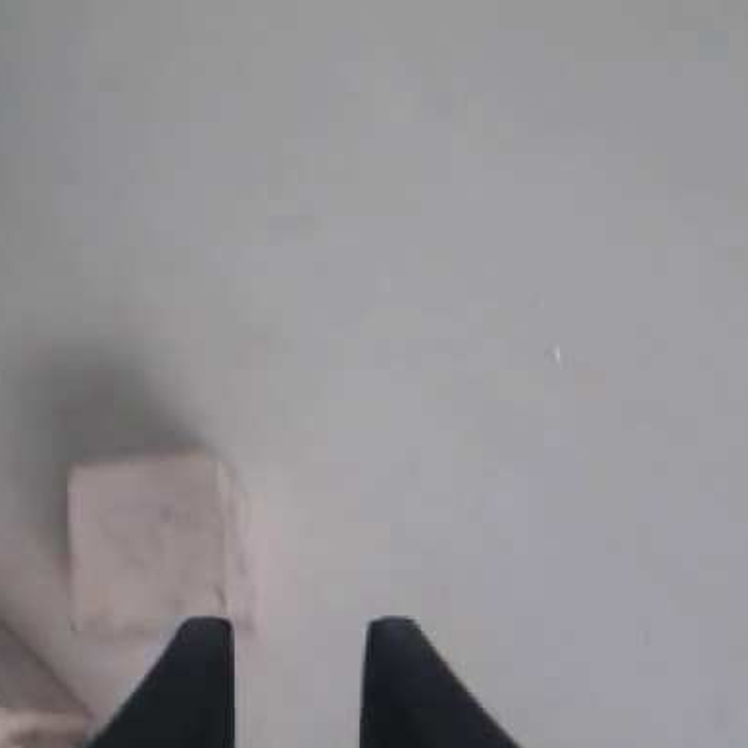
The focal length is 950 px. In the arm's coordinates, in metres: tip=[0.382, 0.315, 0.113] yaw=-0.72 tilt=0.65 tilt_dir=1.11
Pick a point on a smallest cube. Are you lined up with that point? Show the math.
Smallest cube: at (154, 545)
Where the gripper would land if lowered vertically: (380, 679)
Offset right in the picture ~ -0.051 m
Offset up in the picture ~ 0.030 m
Picture right, in the arm's axes = (cos(yaw), sin(yaw)) = (cos(-0.72), sin(-0.72)) = (0.752, -0.659)
Picture up, in the arm's axes = (-sin(yaw), cos(yaw)) = (0.659, 0.752)
Move = offset right * picture right + offset up * picture up = -0.051 * (0.752, -0.659) + 0.030 * (0.659, 0.752) = (-0.019, 0.056) m
Target = tip + move = (0.382, 0.315) + (-0.019, 0.056) = (0.363, 0.371) m
Length of the move = sqrt((-0.019)**2 + 0.056**2) = 0.059 m
Lined up (within 0.02 m)? 0.059 >= 0.02, so no
